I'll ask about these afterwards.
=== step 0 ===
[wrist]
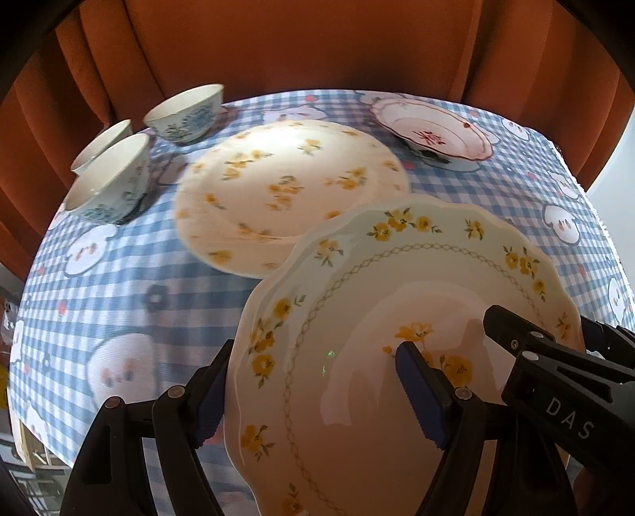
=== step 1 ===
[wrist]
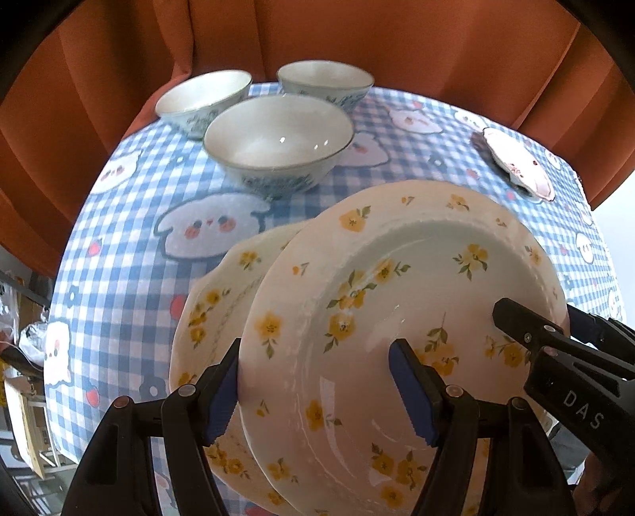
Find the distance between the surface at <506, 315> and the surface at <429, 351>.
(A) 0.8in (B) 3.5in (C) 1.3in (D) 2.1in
(D)
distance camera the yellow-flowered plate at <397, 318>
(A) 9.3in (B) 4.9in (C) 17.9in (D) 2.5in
(B)
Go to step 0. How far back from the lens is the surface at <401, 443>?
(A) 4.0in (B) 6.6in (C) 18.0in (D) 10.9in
(A)
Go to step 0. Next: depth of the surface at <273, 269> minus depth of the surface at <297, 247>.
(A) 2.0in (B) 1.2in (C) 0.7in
(B)
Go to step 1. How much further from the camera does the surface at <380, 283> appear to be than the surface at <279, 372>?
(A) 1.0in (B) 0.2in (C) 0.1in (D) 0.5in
(A)
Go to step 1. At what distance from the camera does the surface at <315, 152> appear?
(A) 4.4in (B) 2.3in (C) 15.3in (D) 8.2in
(D)
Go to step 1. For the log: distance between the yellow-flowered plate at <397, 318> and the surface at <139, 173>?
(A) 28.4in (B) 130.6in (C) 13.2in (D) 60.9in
(C)
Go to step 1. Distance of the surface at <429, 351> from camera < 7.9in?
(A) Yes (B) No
(A)
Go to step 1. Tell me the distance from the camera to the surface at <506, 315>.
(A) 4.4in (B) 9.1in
(A)
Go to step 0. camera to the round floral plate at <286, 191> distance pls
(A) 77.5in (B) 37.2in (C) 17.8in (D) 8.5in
(D)
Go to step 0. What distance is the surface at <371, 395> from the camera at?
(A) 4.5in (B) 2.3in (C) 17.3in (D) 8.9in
(A)
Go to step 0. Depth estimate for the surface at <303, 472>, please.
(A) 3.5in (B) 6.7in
(A)
